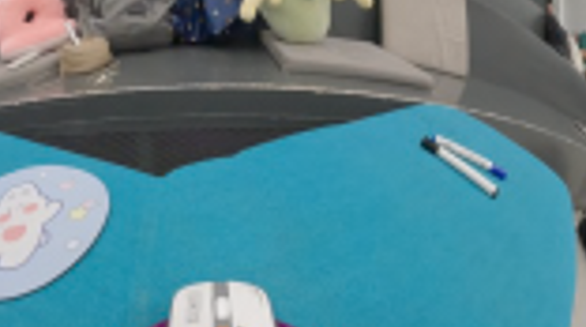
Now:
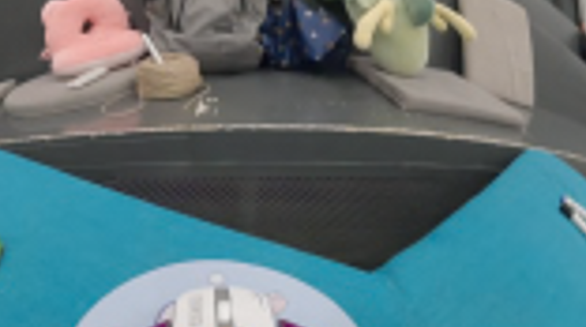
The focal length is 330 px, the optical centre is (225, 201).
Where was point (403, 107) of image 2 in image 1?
[284, 68]
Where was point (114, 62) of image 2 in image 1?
[46, 46]
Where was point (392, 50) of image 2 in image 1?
[286, 21]
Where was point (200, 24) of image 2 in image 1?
[117, 10]
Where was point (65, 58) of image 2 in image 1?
[9, 44]
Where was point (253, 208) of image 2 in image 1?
[139, 157]
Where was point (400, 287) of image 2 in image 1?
[170, 180]
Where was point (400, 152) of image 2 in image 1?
[265, 104]
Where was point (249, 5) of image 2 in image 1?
out of view
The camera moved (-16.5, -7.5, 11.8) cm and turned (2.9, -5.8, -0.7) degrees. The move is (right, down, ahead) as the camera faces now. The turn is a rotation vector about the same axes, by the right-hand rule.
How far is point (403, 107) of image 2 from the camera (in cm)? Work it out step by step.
Match in image 1: (284, 68)
Lens distortion: too large to triangulate
Depth ~ 62.2 cm
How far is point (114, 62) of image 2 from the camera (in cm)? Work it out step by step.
Match in image 1: (46, 46)
Lens distortion: too large to triangulate
Depth ~ 78.8 cm
